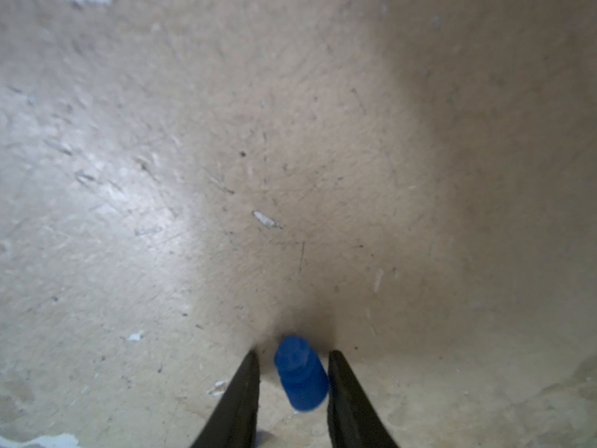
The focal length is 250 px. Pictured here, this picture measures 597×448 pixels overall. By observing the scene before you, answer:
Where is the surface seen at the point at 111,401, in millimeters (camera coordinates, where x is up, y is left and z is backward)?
(-64, 72, -95)

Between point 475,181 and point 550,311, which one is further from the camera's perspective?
point 550,311

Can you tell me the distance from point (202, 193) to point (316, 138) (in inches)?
1.32

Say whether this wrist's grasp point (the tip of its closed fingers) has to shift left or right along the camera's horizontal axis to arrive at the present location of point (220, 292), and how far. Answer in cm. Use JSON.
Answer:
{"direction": "left", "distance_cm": 2.4}

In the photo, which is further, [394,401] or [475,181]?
[394,401]

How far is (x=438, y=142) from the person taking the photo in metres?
0.07

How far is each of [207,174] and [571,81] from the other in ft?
0.33

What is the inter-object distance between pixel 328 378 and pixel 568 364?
0.12 metres

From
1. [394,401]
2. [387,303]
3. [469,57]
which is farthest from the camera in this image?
[394,401]

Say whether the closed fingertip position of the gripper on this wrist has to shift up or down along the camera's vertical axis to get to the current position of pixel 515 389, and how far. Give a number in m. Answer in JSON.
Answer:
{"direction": "down", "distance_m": 0.025}

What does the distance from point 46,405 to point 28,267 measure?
59 mm

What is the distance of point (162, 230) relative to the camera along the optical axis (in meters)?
0.07

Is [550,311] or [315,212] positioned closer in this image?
[315,212]

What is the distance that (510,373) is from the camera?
0.390ft

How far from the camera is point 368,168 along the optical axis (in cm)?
7.1

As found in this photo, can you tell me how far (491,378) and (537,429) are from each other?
0.215 feet

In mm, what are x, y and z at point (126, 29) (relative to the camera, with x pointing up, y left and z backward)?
(38, 36, -52)

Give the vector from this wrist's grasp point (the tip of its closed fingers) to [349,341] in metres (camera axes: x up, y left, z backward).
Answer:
(0.008, -0.021, -0.002)

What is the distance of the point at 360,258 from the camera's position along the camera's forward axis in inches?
3.25

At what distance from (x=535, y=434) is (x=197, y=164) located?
219 millimetres

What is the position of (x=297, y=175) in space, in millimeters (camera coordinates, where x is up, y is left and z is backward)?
(12, 0, -69)

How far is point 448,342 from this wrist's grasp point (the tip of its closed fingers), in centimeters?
6.4

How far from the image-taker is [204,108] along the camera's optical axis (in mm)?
60

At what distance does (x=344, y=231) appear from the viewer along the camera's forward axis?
7.8 cm

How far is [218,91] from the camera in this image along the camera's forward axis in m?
0.06

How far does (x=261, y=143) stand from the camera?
6.5 cm

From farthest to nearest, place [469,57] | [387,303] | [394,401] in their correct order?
[394,401] > [387,303] > [469,57]
